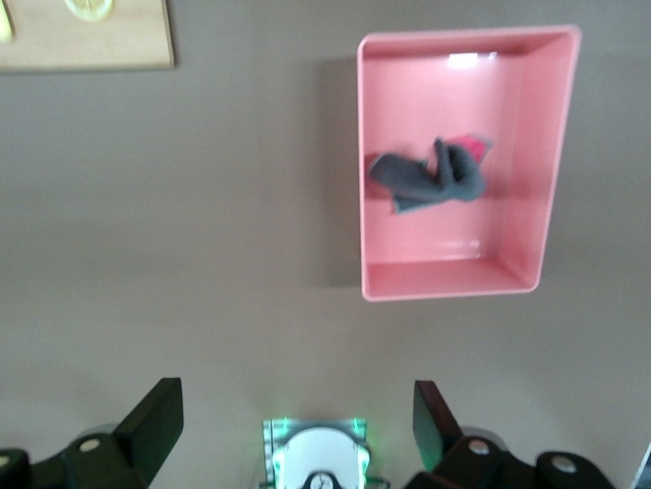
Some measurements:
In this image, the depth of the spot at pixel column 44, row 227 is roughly 58.6 centimeters.
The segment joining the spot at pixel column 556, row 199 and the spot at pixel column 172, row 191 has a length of 57.2 centimeters.
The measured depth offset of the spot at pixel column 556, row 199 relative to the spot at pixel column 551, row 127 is 11.3 centimeters.
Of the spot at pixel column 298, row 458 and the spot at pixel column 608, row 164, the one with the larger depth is the spot at pixel column 298, row 458.
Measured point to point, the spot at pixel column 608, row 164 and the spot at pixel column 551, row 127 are 17.0 centimeters apart.
